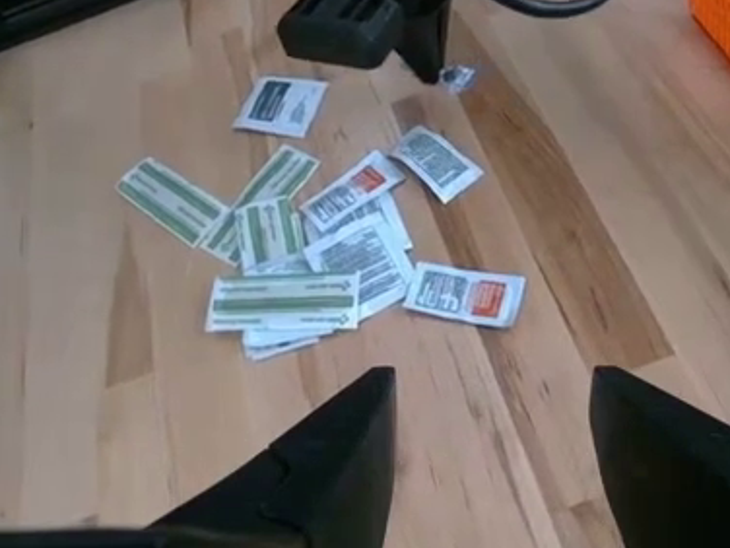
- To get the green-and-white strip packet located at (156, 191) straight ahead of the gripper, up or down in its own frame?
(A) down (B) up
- A
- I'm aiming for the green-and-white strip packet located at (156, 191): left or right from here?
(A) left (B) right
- A
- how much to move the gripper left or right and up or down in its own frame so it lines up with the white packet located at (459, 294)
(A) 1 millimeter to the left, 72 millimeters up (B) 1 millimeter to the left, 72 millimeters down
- B
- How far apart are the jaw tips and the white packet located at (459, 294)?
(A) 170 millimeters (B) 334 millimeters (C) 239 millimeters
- C
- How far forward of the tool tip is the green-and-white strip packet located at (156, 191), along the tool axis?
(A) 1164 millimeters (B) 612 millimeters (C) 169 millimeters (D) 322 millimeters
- D
